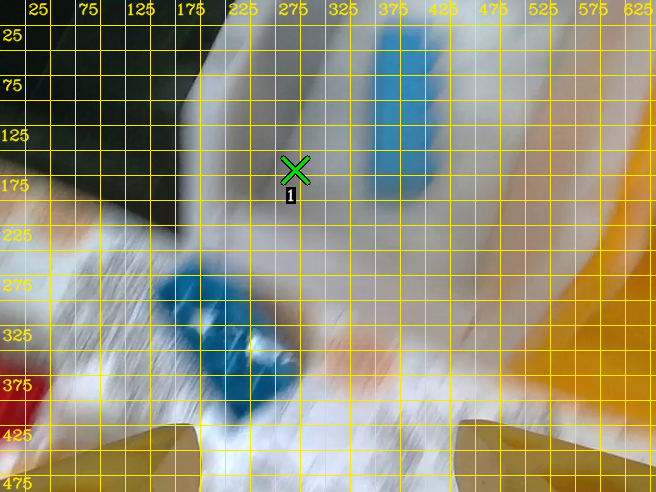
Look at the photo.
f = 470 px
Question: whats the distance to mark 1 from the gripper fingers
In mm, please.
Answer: My estimate: 140 millimeters.

